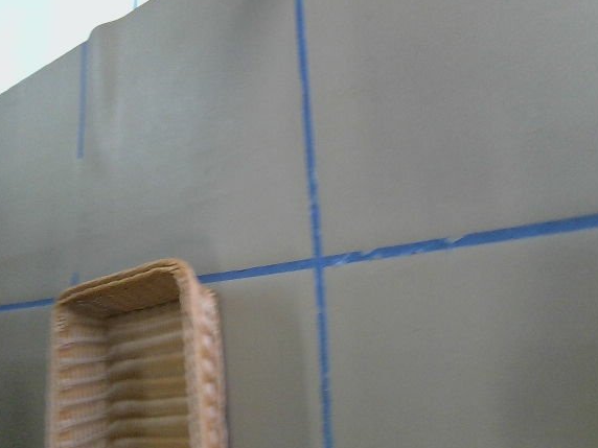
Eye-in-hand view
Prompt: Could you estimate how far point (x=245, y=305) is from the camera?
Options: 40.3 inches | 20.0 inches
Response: 20.0 inches

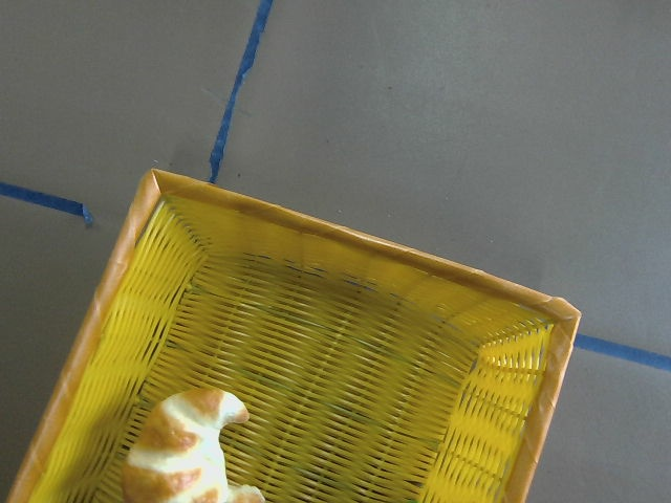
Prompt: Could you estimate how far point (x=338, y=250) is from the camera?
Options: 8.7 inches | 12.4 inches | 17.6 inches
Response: 12.4 inches

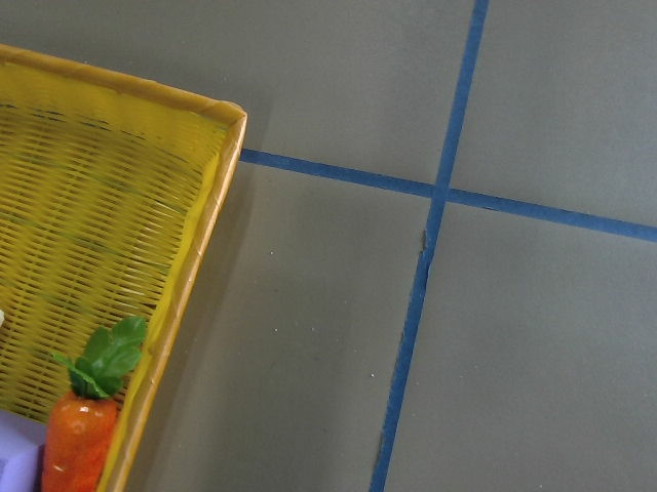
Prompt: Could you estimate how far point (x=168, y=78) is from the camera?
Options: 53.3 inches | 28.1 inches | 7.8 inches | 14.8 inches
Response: 14.8 inches

